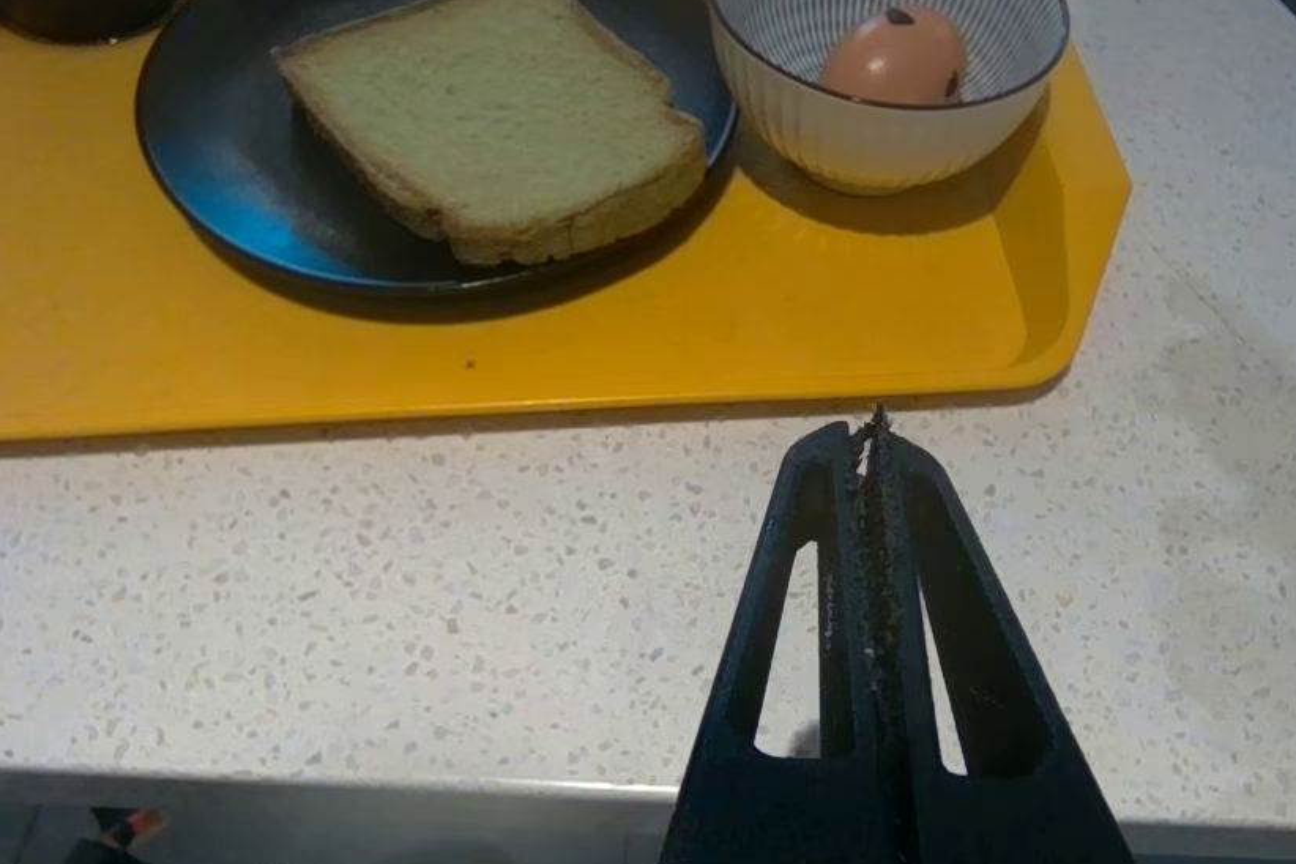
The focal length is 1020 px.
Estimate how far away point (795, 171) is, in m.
0.37
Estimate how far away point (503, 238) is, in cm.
30.2
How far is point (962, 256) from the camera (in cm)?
35.7
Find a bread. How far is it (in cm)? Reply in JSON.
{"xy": [513, 136], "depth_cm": 31.0}
